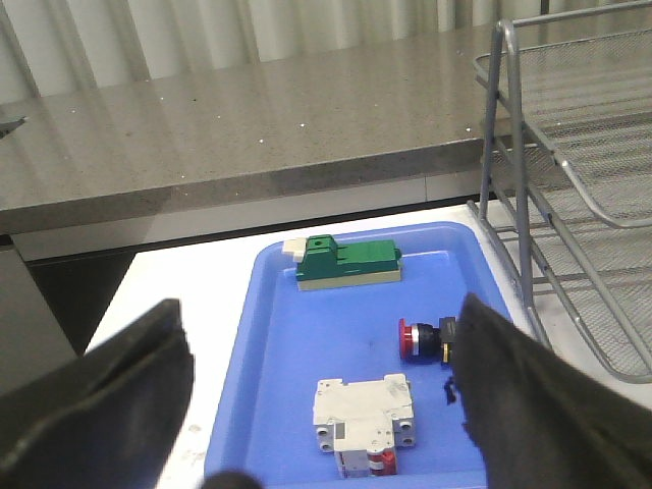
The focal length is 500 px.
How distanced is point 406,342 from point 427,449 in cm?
9.3

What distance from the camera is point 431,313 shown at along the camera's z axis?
51.2 centimetres

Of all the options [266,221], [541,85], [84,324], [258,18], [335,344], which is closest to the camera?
[335,344]

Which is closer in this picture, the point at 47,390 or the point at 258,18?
the point at 47,390

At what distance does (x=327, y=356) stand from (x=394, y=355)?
0.212 ft

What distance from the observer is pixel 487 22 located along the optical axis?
113.5 cm

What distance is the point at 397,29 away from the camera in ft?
3.757

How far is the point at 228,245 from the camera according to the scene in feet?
2.267

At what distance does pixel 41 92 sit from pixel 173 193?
78.7 centimetres

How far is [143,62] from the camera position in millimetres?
1204

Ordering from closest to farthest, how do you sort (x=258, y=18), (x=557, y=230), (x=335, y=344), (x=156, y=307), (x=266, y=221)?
(x=156, y=307), (x=557, y=230), (x=335, y=344), (x=266, y=221), (x=258, y=18)

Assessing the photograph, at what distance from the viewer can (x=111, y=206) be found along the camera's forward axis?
2.234 ft

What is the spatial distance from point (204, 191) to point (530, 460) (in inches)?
24.68

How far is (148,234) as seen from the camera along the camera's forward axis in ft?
2.332

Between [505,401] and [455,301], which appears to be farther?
[455,301]

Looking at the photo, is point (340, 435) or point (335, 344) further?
point (335, 344)

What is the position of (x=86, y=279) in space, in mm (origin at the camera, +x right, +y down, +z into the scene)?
(-359, 86, 750)

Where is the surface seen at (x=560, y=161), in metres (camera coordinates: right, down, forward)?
(0.170, -0.044, 0.366)

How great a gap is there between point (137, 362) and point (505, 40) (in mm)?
422

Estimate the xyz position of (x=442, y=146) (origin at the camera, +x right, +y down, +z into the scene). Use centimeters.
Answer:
(14.8, -9.7, 64.1)

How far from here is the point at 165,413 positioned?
3.71 inches

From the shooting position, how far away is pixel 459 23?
114.2 centimetres

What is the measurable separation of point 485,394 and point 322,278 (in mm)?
470
